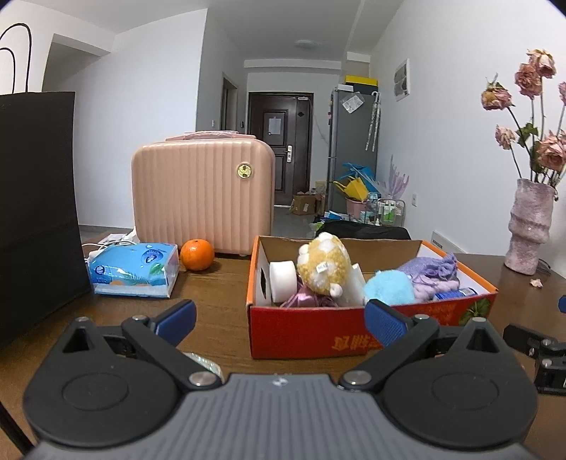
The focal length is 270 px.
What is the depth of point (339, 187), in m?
2.853
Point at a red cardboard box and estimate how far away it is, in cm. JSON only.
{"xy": [340, 331], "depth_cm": 25.4}
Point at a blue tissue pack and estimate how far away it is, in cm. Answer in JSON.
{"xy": [133, 269], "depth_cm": 34.9}
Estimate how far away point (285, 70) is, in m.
4.076
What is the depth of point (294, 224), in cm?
381.0
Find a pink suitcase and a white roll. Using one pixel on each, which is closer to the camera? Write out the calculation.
Pink suitcase: pixel (202, 196), depth ≈ 49.6 cm
White roll: pixel (282, 276), depth ≈ 35.2 cm
Compare the depths: 35.2 < 49.6
Closer to the camera: white roll
